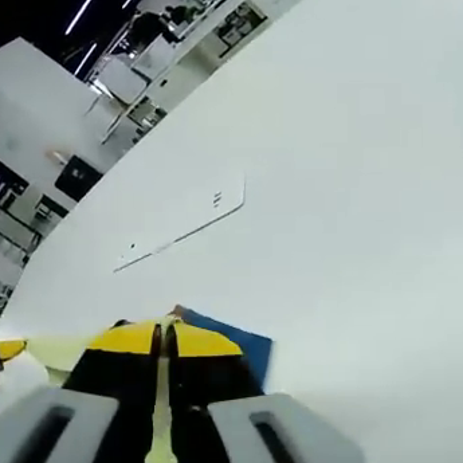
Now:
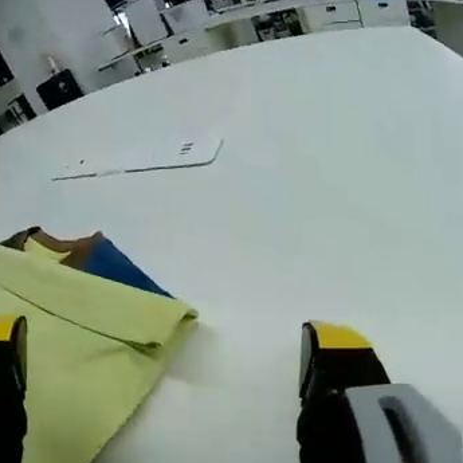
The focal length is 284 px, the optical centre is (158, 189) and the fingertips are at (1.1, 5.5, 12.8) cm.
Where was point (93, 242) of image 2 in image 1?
[176, 315]
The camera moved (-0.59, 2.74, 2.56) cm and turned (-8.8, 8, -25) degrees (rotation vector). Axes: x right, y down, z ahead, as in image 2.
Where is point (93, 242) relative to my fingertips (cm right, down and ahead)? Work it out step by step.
Match in image 1: (176, 315)
Lens distortion: too large to triangulate
Depth ≈ 25.9 cm
Right of the camera ≈ -6.2 cm
Down from the camera ≈ 5.0 cm
Offset = (right, down, depth) - fingertips = (-6.2, 5.0, 25.9) - (1.1, 5.5, 12.8) = (-7.3, -0.5, 13.1) cm
Between the fingers? no
